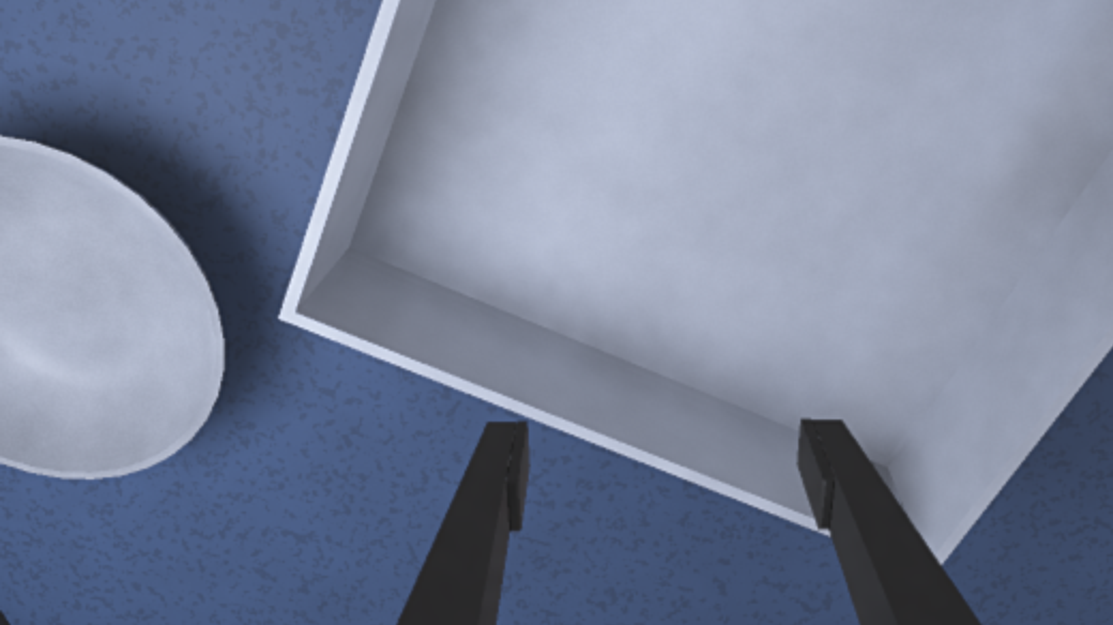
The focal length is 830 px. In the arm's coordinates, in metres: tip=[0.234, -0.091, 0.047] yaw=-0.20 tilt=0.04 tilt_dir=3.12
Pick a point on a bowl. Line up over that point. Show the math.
Bowl: pixel (97, 322)
Where the gripper would land: (656, 214)
Gap right in the picture ≈ -0.211 m
Gap up in the picture ≈ -0.046 m
Picture right, in the arm's axes = (cos(yaw), sin(yaw)) = (cos(-0.20), sin(-0.20)) = (0.980, -0.199)
Picture up, in the arm's axes = (-sin(yaw), cos(yaw)) = (0.199, 0.980)
Move = gap right × picture right + gap up × picture up = -0.211 × (0.980, -0.199) + (-0.046) × (0.199, 0.980) = (-0.216, -0.003) m
Target = tip + move = (0.234, -0.091) + (-0.216, -0.003) = (0.018, -0.094) m
Distance to move = √((-0.216)² + (-0.003)²) = 0.216 m
Lined up to begin with (within 0.02 m)? 0.216 ≥ 0.02, so no
